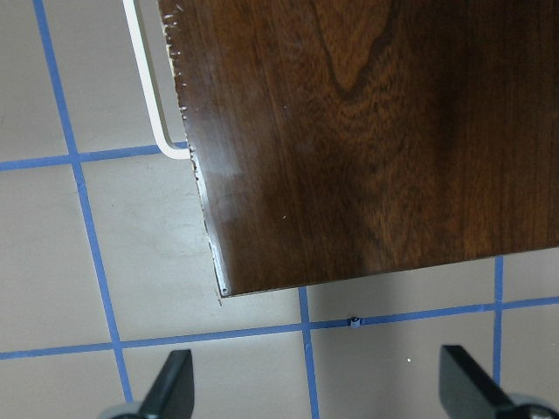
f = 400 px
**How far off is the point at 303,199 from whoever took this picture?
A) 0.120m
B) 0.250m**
B)

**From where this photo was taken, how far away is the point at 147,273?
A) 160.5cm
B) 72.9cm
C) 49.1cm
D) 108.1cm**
C)

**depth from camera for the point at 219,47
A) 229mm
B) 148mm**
A)

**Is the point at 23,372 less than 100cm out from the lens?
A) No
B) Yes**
B)

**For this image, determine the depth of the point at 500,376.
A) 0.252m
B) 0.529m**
B)

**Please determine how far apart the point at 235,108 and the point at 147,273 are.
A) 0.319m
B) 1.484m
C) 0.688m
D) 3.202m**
A)

